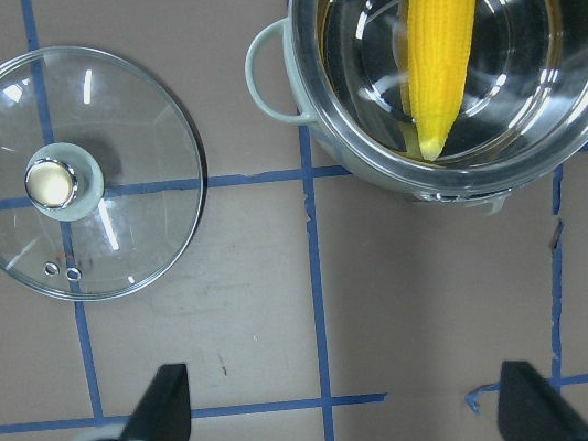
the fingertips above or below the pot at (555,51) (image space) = below
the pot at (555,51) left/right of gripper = right
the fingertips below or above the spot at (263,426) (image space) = above
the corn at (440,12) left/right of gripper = right
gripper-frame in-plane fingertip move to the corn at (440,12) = 0.080 m right / 0.163 m up
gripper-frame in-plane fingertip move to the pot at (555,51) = 0.170 m right / 0.138 m up
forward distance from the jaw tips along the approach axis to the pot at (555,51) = 0.264 m
